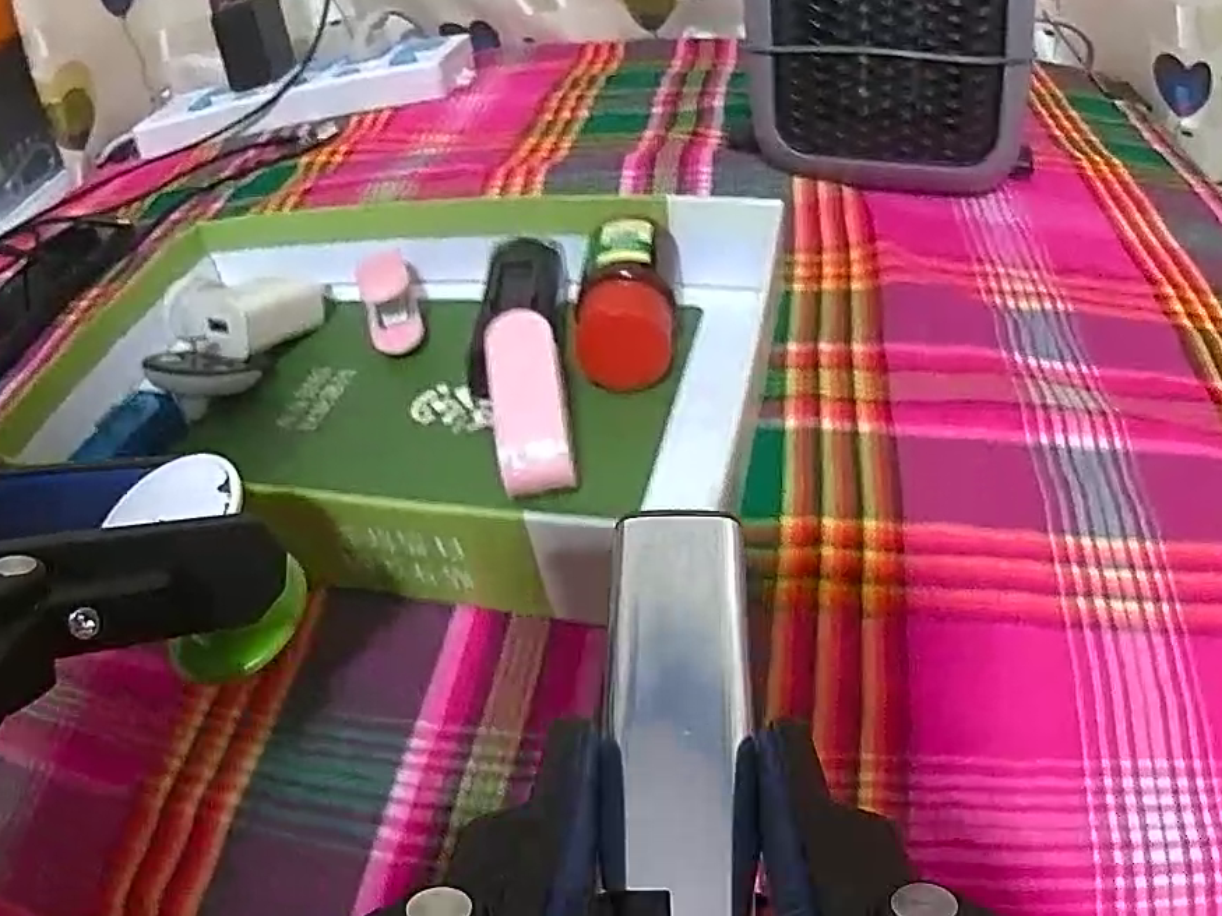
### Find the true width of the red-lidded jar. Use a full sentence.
The physical width of the red-lidded jar comes out to 1.1 inches.

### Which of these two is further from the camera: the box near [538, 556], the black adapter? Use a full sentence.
Out of the box near [538, 556] and the black adapter, the one further from the camera is the black adapter.

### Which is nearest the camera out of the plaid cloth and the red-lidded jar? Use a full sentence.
Between the plaid cloth and the red-lidded jar, the lens is nearest to the plaid cloth.

